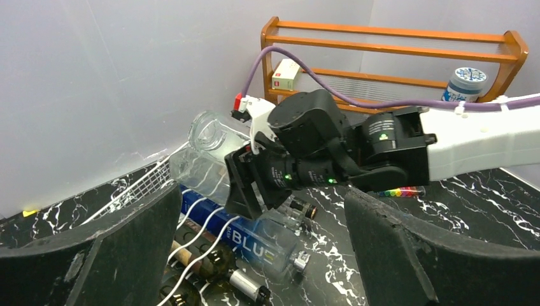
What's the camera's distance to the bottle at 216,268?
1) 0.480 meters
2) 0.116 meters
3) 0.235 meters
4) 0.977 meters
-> 1
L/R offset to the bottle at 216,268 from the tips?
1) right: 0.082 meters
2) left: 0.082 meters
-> 2
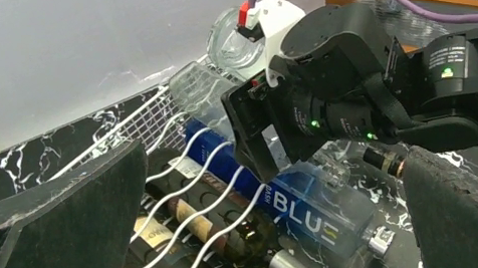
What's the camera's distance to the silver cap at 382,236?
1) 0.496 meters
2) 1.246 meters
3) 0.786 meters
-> 1
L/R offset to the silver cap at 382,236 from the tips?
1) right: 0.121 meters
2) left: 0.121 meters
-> 1
